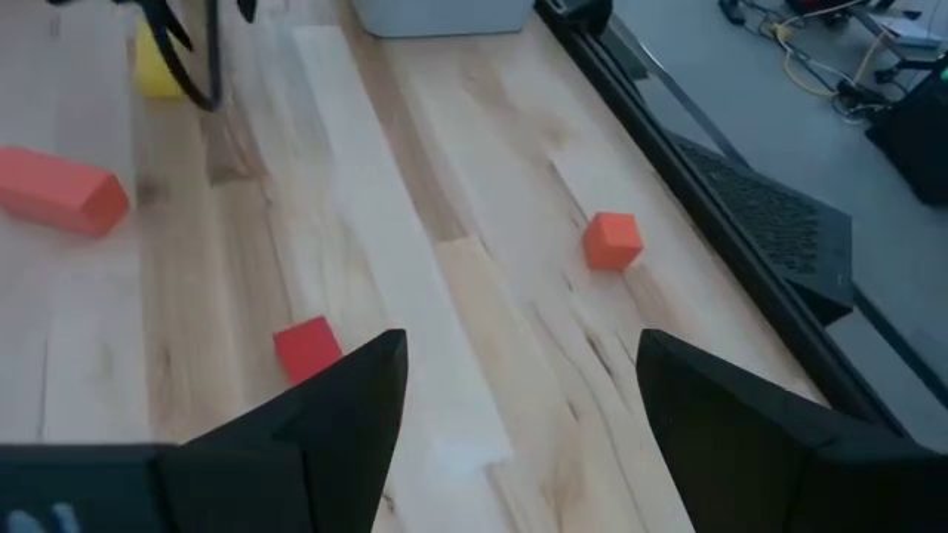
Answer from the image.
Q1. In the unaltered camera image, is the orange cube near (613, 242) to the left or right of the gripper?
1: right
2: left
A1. 1

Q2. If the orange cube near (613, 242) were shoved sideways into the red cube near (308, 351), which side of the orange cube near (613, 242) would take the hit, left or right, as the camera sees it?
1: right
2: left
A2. 2

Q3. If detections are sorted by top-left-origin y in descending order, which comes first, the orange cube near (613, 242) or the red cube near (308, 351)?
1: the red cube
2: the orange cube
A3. 1

